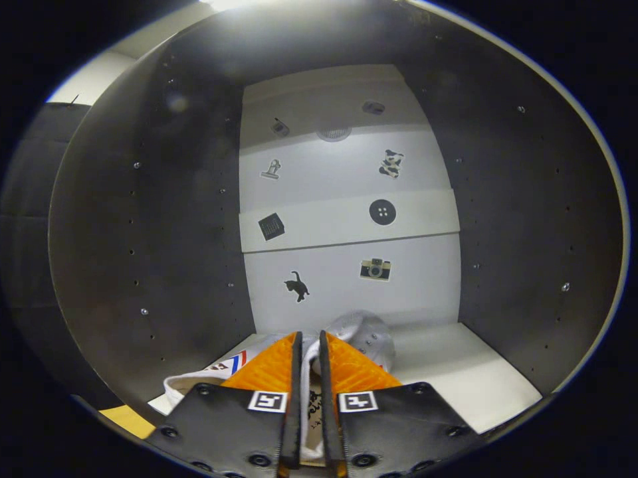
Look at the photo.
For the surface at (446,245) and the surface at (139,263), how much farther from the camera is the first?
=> ~12.4 centimetres
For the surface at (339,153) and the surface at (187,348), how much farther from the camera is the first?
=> ~13.5 centimetres
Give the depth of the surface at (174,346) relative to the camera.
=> ~16.6 centimetres
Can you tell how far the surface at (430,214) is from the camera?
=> ~28.4 centimetres
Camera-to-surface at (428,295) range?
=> ~27.8 centimetres
